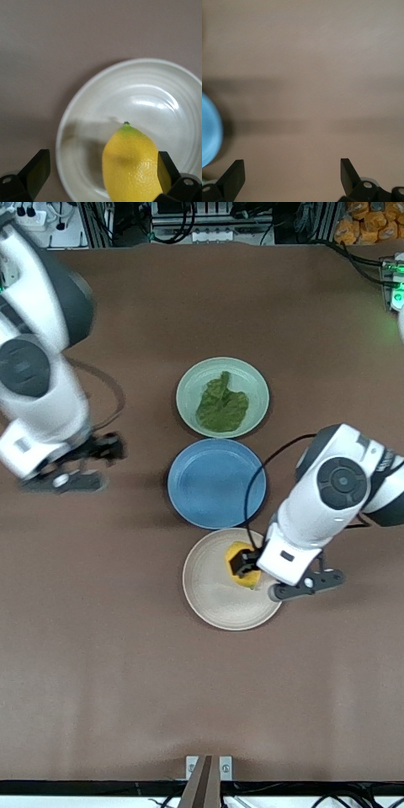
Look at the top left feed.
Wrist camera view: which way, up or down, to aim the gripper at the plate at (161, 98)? up
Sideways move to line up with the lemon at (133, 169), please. right: 2.6 cm
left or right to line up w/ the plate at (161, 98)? right
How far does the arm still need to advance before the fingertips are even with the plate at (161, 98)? roughly 6.5 cm
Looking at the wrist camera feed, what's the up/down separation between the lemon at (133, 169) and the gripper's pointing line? down: 0.8 cm
